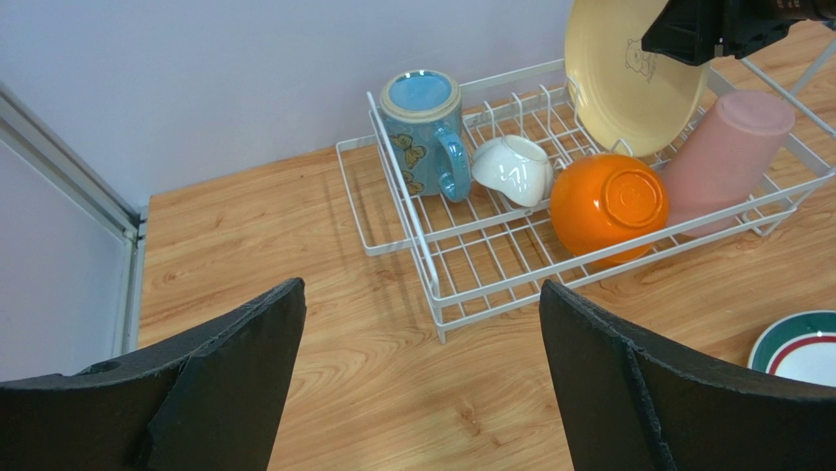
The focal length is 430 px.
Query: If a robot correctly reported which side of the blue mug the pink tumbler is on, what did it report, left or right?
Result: Right.
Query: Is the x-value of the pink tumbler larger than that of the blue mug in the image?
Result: Yes.
